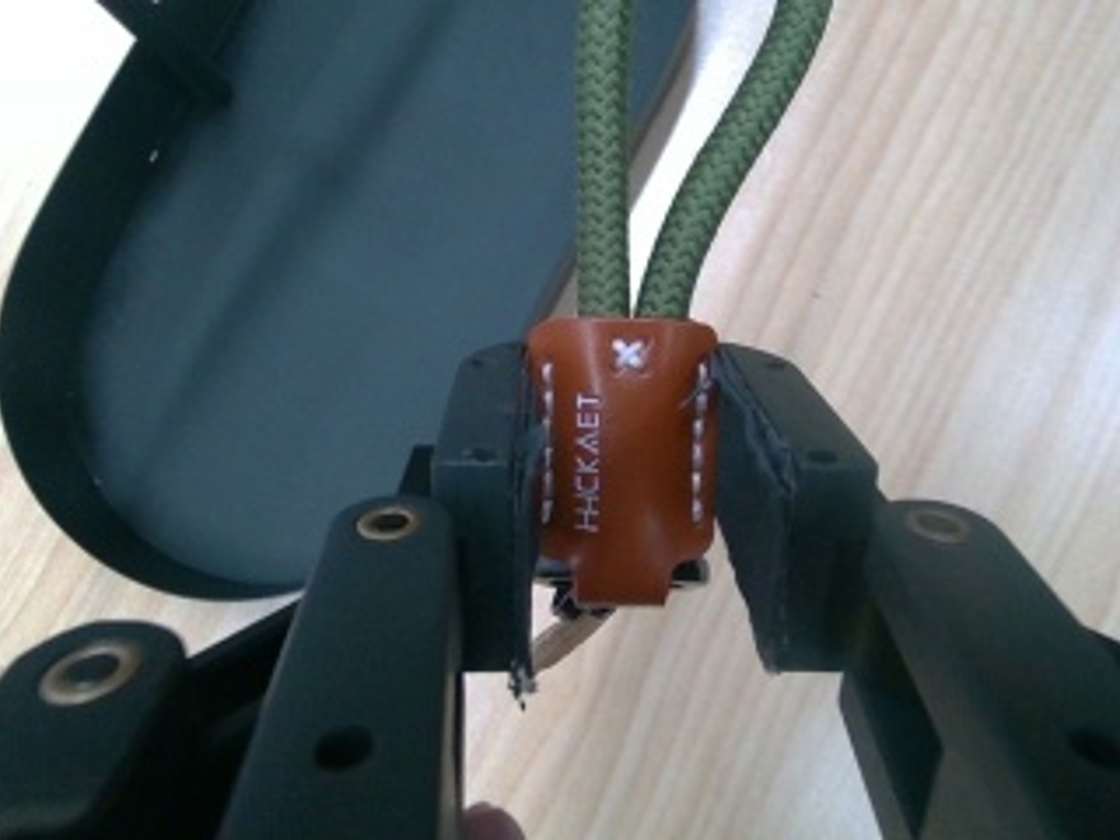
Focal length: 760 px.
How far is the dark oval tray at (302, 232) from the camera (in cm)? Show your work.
Actual size ≈ 16.6 cm
Edge pixels: (9, 293), (548, 302)
Apparent size = √((548 - 9)² + (302 - 293)²) = 539 px
Depth = focal length × actual size / apparent size = 760 × 16.6 / 539 = 23.4 cm
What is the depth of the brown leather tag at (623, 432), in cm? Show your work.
Actual size ≈ 3.6 cm
Edge pixels: (623, 320), (623, 603)
Apparent size = 603 - 320 = 283 px
Depth = focal length × actual size / apparent size = 760 × 3.6 / 283 = 9.7 cm
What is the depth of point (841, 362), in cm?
24.2
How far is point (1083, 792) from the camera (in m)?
0.05
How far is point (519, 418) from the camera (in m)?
0.09
